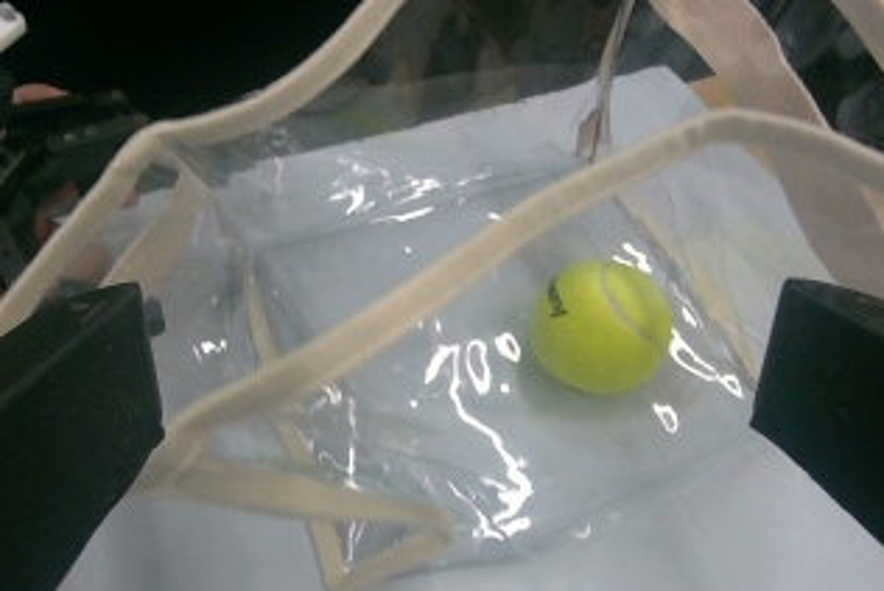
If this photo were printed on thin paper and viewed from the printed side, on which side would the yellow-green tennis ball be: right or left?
Right.
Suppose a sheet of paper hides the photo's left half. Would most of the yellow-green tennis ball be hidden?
No.
